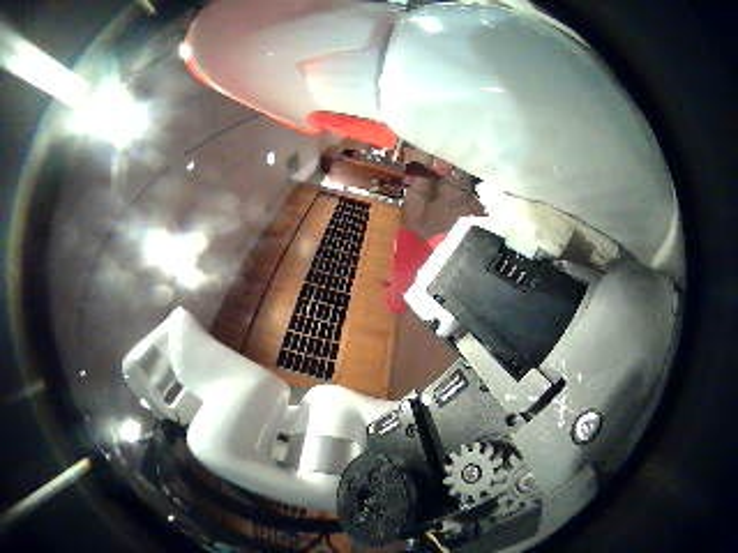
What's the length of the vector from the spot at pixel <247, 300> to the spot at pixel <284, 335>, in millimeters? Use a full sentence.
The straight-line distance between the spot at pixel <247, 300> and the spot at pixel <284, 335> is 883 mm.
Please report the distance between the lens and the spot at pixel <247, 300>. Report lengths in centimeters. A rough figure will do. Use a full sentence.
The spot at pixel <247, 300> lies at roughly 260 cm from the camera.
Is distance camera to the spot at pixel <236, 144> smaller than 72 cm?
No
